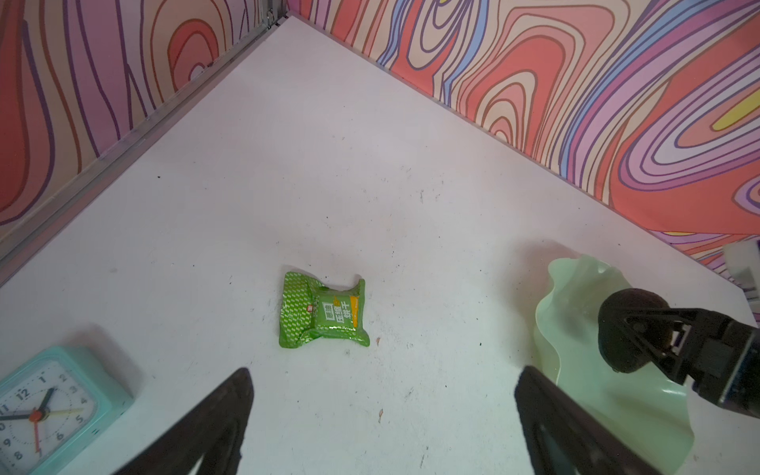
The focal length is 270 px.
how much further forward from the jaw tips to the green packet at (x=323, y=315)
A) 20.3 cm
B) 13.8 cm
B)
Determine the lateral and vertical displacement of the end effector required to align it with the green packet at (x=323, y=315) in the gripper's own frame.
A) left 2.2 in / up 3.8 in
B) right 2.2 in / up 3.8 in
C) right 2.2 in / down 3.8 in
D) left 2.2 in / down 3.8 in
D)
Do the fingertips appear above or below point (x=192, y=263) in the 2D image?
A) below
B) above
A)
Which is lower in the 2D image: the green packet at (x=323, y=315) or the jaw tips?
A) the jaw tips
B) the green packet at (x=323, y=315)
A)
